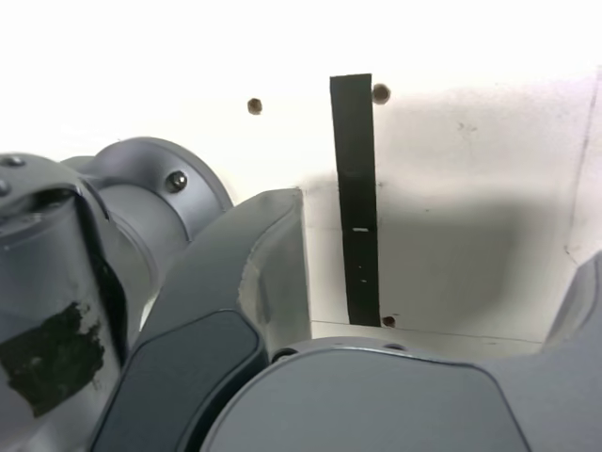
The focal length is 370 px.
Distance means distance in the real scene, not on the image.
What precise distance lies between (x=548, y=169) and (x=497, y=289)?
6.9cm

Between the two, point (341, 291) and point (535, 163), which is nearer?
point (535, 163)

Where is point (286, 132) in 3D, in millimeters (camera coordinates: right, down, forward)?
(-6, -49, 193)

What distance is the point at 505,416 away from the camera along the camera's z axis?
0.162 ft

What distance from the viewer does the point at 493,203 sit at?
0.593 ft

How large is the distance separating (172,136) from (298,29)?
0.09m

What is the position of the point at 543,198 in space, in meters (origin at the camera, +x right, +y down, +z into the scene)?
(0.117, -0.013, 0.173)

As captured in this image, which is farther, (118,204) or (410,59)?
(118,204)

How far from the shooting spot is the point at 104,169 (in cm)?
20.9

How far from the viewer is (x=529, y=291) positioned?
19.6 cm

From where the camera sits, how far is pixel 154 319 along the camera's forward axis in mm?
75

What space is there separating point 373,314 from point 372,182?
0.283 ft

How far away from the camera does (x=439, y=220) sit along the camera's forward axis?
0.629 ft

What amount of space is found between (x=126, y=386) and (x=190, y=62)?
6.76 inches

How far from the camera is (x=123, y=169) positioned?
0.674 feet

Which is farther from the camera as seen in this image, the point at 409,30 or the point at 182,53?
the point at 182,53

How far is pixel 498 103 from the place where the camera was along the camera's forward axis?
161 millimetres

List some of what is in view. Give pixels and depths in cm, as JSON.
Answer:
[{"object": "strip", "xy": [355, 198], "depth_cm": 19.9}]
